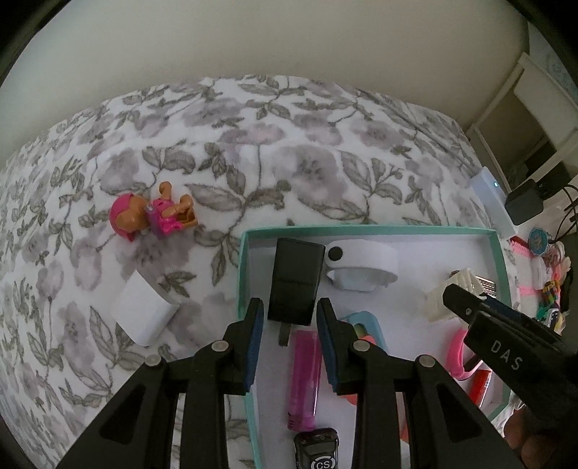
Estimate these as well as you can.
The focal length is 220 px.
Input: Is it the point at <343, 244> or the point at <136, 239> that's closer to the camera?
Output: point at <343, 244>
Input: Could you estimate how far the point at <335, 152> is from the camera (cm)?
Output: 20.3
Input: Guess how far the point at <241, 165> is from the lens. Measure in cm.
Output: 19.5
Input: Check: the point at <315, 260> nearer than 21 centimetres to camera?
Output: Yes
